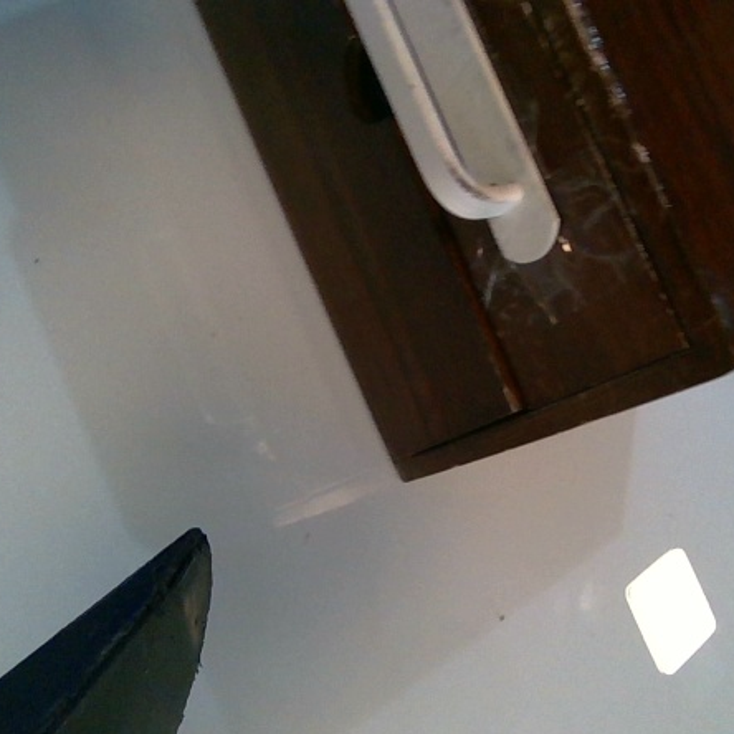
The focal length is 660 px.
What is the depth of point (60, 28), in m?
0.341
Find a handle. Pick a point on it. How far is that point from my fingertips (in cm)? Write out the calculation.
Where the fingertips would meet: at (476, 552), depth ≈ 10.0 cm
Handle: at (470, 152), depth ≈ 24.7 cm
Ahead = object depth - fingertip depth = 24.7 - 10.0 = 14.7 cm
Right of the fingertips ≈ 0.9 cm
Down from the fingertips ≈ -11.7 cm
Total distance = √(ahead² + right² + down²) = √(14.7² + 0.9² + (-11.7)²) = 18.8 cm
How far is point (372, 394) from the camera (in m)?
0.368
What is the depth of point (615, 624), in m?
0.452
